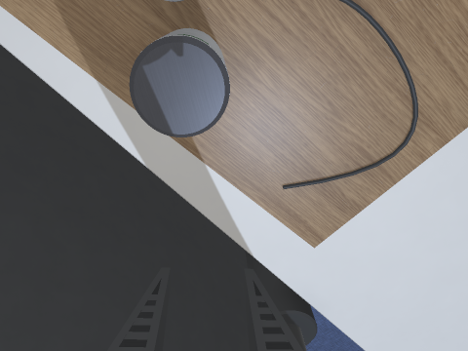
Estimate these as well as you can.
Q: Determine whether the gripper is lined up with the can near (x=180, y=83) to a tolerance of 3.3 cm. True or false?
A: false
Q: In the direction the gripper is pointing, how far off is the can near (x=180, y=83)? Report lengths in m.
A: 0.149
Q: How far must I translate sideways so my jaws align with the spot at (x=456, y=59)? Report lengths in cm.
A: right: 24.8
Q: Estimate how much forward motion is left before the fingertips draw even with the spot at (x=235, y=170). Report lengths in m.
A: 0.258
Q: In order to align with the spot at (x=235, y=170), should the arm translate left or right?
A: right
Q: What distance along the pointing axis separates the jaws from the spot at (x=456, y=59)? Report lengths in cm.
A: 25.8
